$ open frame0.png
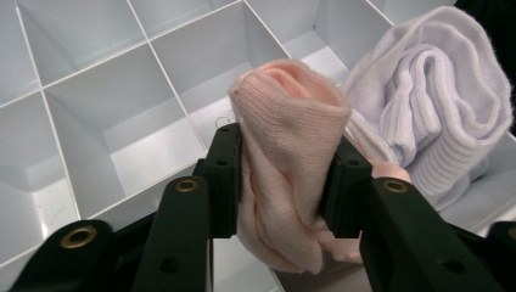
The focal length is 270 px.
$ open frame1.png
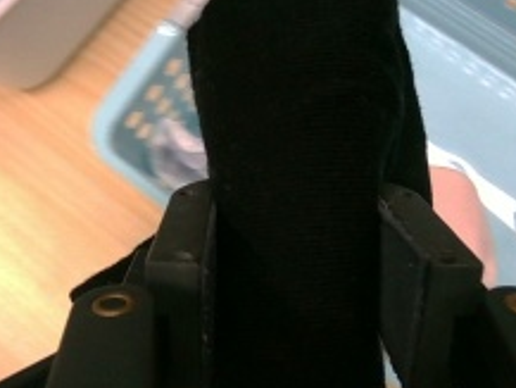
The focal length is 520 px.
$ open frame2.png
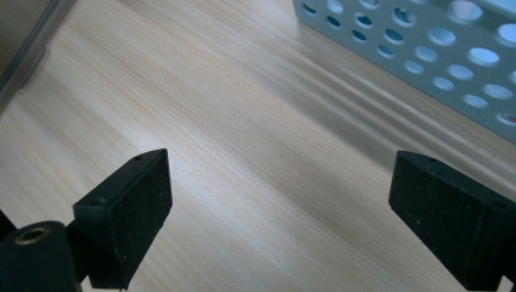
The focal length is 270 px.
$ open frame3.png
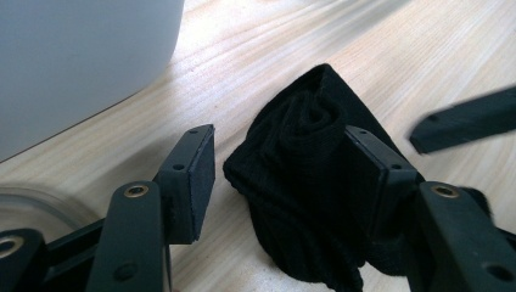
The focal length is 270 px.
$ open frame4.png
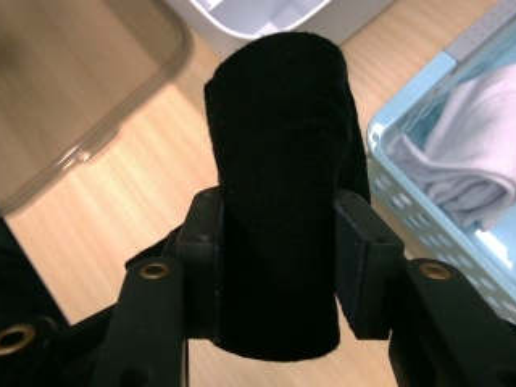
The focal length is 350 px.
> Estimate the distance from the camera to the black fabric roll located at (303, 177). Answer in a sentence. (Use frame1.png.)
The distance from the camera to the black fabric roll located at (303, 177) is 8.8 cm.
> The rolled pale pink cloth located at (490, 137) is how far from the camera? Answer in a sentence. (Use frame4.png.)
Looking through the camera, the rolled pale pink cloth located at (490, 137) is about 18.2 cm away.
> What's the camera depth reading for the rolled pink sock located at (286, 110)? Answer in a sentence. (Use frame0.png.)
The rolled pink sock located at (286, 110) is at a depth of 7.9 cm.
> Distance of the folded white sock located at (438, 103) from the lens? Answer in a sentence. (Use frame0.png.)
The folded white sock located at (438, 103) is at a depth of 11.0 cm.
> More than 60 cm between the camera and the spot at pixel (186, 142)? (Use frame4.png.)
no
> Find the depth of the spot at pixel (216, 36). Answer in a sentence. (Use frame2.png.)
The image puts the spot at pixel (216, 36) at a depth of 17.6 cm.
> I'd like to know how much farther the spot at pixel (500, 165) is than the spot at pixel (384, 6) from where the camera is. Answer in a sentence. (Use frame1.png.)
The depth of the spot at pixel (500, 165) exceeds that of the spot at pixel (384, 6) by 19.8 cm.
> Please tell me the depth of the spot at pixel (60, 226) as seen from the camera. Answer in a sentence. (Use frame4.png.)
The distance between the lens and the spot at pixel (60, 226) is 27.6 cm.
